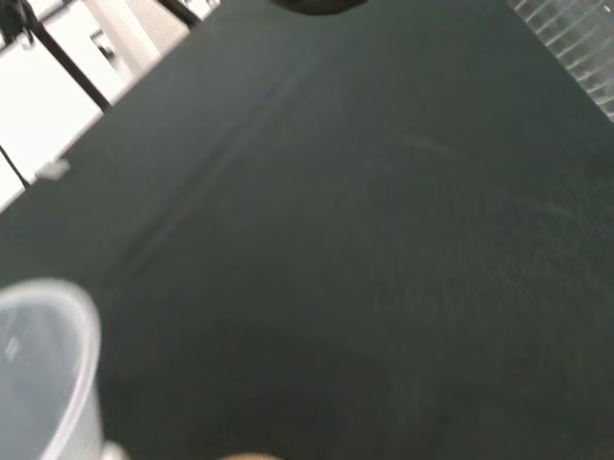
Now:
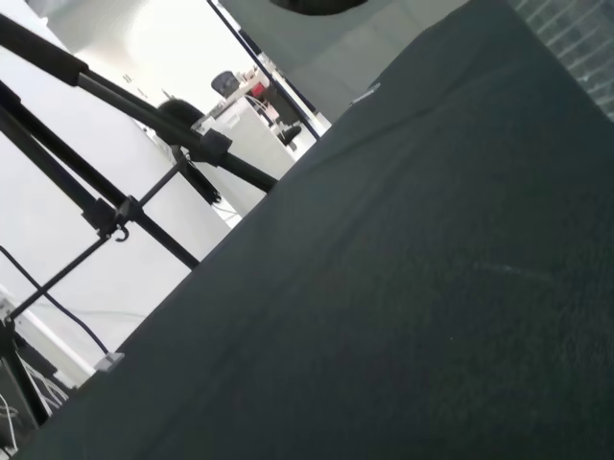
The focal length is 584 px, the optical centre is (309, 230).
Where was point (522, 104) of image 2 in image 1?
[444, 14]
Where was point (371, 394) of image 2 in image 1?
[337, 211]
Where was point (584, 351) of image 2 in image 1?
[472, 196]
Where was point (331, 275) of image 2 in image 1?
[288, 126]
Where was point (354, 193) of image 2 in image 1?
[298, 56]
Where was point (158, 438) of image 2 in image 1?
[151, 231]
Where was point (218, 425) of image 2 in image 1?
[209, 225]
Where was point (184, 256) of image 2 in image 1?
[74, 71]
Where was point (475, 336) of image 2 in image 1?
[407, 183]
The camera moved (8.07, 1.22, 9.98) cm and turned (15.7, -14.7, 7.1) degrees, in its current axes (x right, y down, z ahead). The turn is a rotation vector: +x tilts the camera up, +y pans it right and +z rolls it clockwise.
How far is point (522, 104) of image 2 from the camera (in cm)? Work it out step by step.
In image 1: (444, 14)
Lens distortion: small
Without the rotation = (444, 14) rotated by (-15.7, 14.7, -7.1) degrees = (581, 148)
Shift in x = 581 - 522 = 59 px
Pixels from centre = 581 - 309 = 272 px
Depth = (focal length * move right - pixels from centre * move ahead) / shift = (584 * 8.07 - 272 * 9.98) / 59 = (4712.88 - 2714.56) / 59 = 1998.32 / 59 = 33.9 cm
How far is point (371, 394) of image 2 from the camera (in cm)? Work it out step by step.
In image 1: (337, 211)
Lens distortion: small
Without the rotation = (337, 211) rotated by (-15.7, 14.7, -7.1) degrees = (504, 364)
Shift in x = 504 - 371 = 133 px
Pixels from centre = 504 - 309 = 195 px
Depth = (focal length * move right - pixels from centre * move ahead) / shift = (584 * 8.07 - 195 * 9.98) / 133 = (4712.88 - 1946.1) / 133 = 2766.78 / 133 = 20.8 cm
